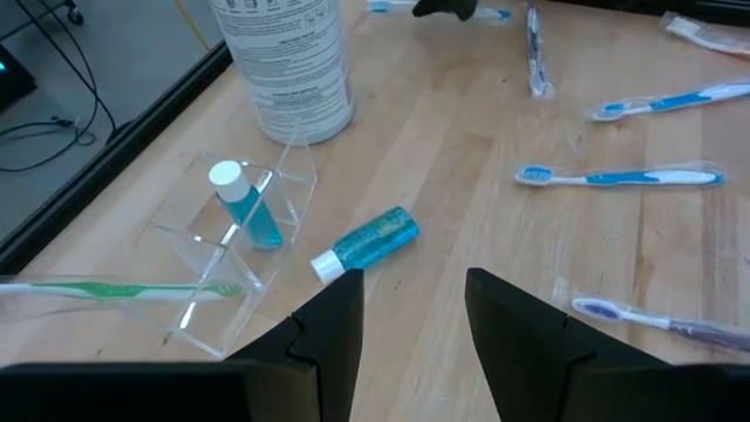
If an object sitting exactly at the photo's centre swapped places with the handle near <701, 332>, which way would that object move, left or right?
right
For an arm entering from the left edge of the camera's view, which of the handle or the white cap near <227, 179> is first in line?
the white cap
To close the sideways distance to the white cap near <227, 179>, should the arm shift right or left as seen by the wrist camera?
left
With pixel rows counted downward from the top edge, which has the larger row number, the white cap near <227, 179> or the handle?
the handle
